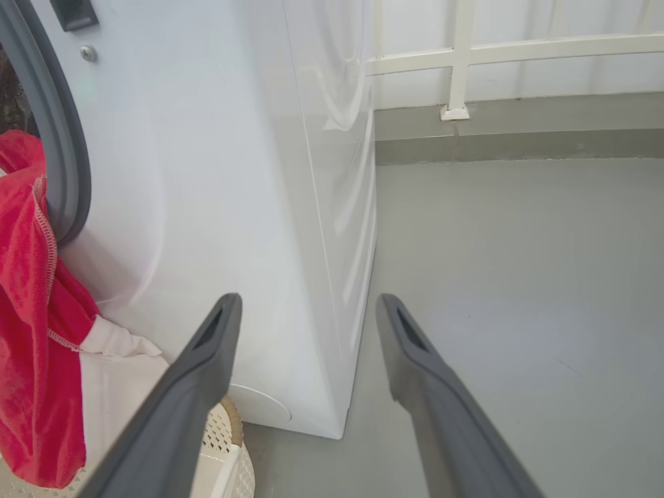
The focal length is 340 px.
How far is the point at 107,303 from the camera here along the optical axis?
0.973 feet

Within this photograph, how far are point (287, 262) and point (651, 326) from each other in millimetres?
566

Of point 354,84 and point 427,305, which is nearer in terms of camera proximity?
point 354,84

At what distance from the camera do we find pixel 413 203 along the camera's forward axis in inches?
32.18

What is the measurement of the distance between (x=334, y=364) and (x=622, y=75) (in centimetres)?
119.3

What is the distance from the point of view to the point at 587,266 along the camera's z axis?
604 millimetres

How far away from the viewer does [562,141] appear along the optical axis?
880mm

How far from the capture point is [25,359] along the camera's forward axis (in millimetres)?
244

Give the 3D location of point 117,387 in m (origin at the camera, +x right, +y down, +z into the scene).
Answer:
(-0.192, 0.124, 0.275)

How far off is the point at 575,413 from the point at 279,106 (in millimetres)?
482

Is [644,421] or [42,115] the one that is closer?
[42,115]

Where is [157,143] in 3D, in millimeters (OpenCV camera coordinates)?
(-94, -57, 178)

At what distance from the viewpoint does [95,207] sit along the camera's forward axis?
24.1 cm

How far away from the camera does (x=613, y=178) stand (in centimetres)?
80.3

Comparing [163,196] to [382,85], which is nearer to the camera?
[163,196]

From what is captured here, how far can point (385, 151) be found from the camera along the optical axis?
97.6cm

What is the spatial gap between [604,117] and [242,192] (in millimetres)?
1053
